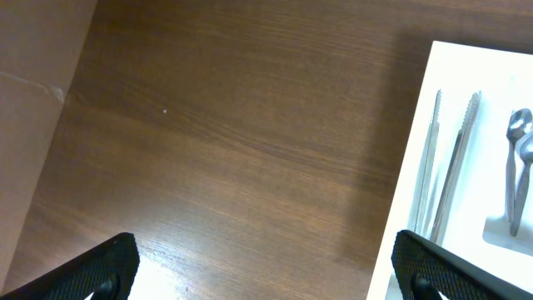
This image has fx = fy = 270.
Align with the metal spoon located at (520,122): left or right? right
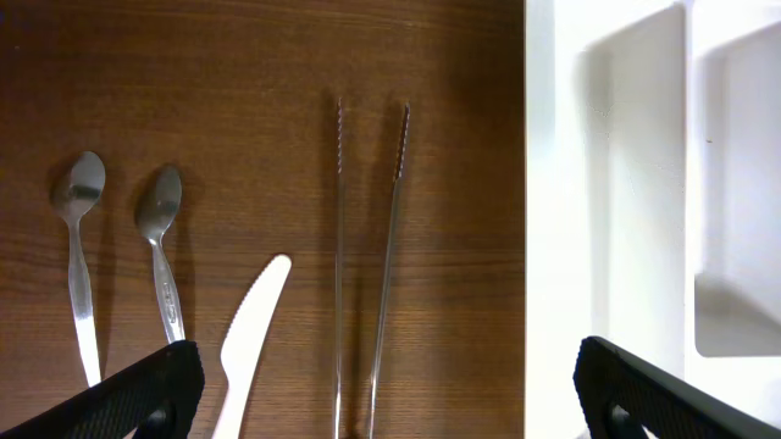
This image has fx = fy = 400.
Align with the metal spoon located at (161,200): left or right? left
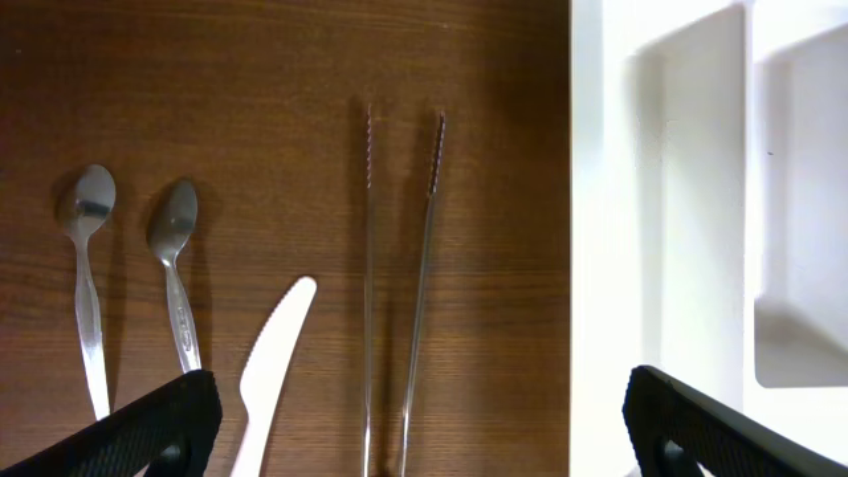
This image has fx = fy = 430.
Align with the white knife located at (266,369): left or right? left
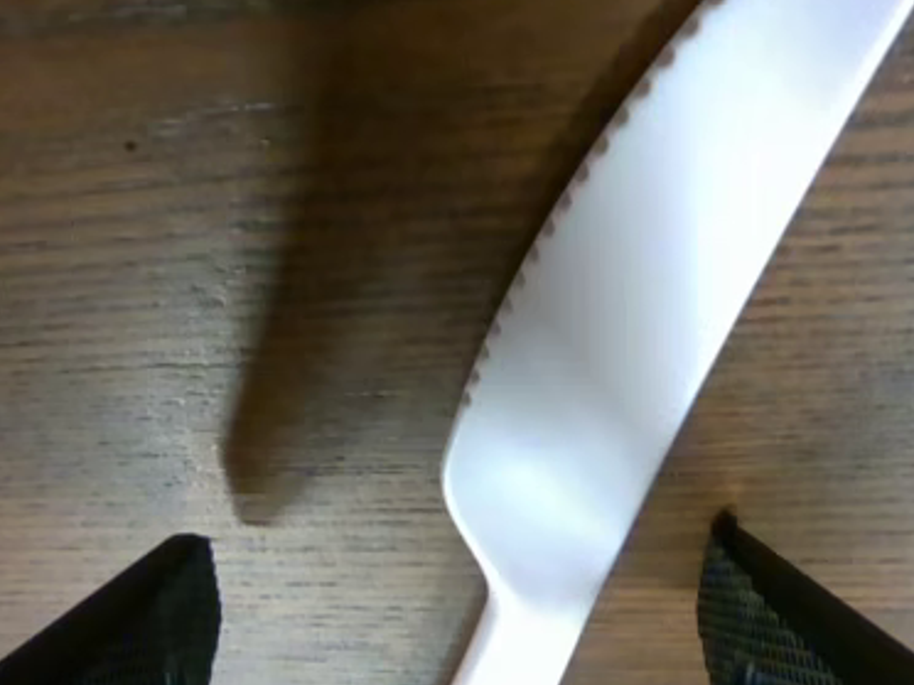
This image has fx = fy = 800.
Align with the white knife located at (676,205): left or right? right
